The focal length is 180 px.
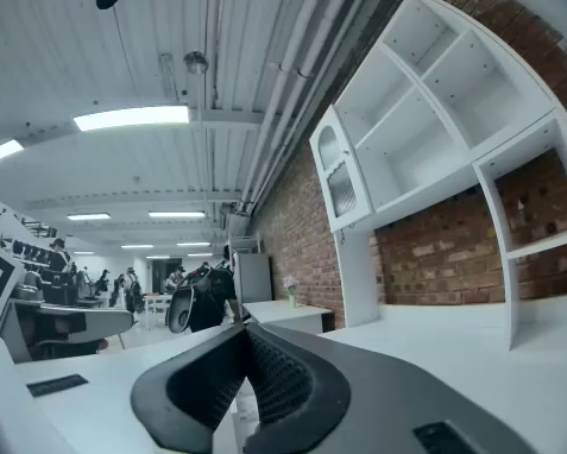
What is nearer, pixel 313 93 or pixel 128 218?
pixel 313 93

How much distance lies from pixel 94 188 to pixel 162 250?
1984 mm

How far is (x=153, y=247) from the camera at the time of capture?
3.482 meters

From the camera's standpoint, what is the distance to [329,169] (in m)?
0.965

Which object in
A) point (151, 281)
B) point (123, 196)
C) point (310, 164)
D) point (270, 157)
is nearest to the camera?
point (310, 164)

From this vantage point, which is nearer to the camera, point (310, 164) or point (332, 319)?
point (332, 319)

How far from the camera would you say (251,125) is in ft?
5.941

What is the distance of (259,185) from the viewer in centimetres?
266.2

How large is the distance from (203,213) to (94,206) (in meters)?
2.371

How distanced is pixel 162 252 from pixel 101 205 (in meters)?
1.698

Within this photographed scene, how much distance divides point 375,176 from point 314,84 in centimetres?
108.0

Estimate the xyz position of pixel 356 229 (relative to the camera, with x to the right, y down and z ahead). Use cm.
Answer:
(39.0, 1.4, 95.4)

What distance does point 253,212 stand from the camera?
3945 mm

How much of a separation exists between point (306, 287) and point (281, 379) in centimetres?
187.6

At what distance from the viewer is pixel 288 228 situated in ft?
7.469

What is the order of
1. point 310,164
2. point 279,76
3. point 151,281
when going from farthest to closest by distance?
point 151,281 → point 310,164 → point 279,76

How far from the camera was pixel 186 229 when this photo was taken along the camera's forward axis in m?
3.753

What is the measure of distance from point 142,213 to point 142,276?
4.776ft

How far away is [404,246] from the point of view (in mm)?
877

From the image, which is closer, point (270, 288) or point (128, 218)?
point (270, 288)

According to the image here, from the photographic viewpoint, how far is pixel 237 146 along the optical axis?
90.70 inches

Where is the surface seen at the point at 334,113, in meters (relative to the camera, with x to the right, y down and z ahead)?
(0.284, -0.596, 0.871)

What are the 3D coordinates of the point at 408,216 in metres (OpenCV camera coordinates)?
(0.646, -0.056, 0.861)
